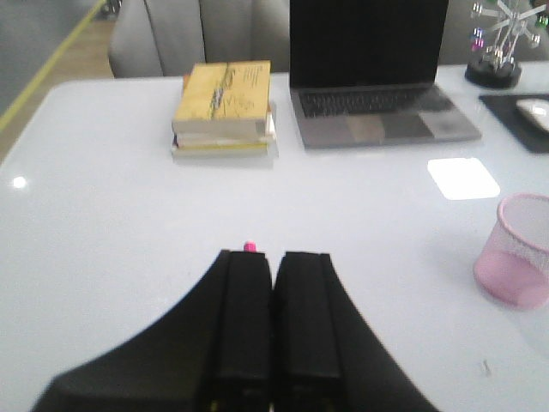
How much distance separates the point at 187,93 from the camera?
709mm

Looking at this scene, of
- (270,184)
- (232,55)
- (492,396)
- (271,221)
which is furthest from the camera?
(232,55)

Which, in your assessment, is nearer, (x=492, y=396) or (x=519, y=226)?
(x=492, y=396)

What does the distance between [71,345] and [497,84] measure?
2.824 ft

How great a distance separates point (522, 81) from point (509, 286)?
61.0 cm

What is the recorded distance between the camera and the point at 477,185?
0.62 meters

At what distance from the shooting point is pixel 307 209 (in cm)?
58.0

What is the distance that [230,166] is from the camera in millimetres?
655

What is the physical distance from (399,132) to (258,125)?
0.804ft

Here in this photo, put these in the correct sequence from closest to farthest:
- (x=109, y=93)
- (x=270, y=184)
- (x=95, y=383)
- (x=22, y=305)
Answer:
(x=95, y=383) → (x=22, y=305) → (x=270, y=184) → (x=109, y=93)

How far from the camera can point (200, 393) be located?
0.06m

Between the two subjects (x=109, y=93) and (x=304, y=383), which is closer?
(x=304, y=383)

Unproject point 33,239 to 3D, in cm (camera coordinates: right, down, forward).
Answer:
(-30.7, 6.6, 53.8)

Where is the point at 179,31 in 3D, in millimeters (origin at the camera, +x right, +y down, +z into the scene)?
(-246, -400, 1089)

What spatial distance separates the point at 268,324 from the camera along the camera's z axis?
0.09m

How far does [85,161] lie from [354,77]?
1.708 ft

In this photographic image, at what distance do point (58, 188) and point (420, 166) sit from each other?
541 millimetres

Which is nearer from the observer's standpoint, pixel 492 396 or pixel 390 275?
pixel 492 396

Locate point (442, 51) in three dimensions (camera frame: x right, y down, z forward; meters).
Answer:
(0.432, -0.351, 1.097)

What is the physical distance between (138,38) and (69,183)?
1.757 ft

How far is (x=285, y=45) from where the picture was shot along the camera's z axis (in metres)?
1.05

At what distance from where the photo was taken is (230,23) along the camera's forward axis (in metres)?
1.10

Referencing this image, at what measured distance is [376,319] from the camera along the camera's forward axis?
17.79 inches
